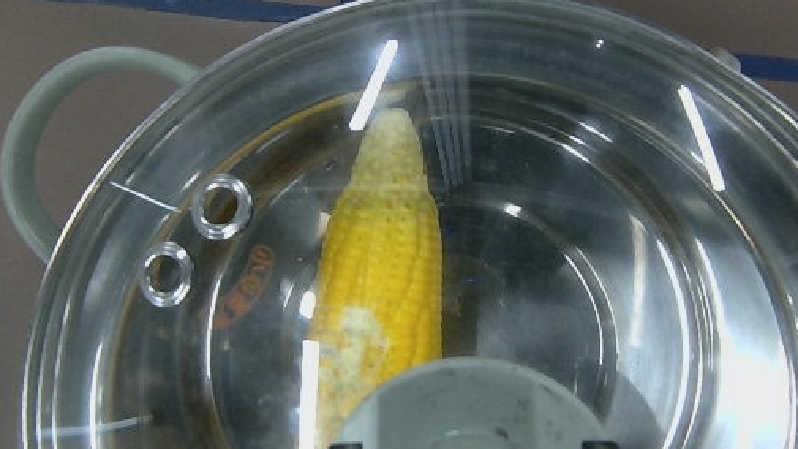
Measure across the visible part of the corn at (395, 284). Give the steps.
Actual size: about 4.2 cm
Endpoints: (316, 284), (440, 284)
Size in the image = 440 - 316 = 124 px
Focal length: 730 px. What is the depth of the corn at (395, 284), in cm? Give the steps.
Depth = focal length * actual size / size in the image = 730 * 4.2 / 124 = 24.7 cm
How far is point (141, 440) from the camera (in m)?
0.228
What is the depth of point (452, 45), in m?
0.211
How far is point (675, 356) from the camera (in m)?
0.270
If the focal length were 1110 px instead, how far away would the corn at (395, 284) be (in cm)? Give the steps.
Depth = focal length * actual size / size in the image = 1110 * 4.2 / 124 = 37.6 cm
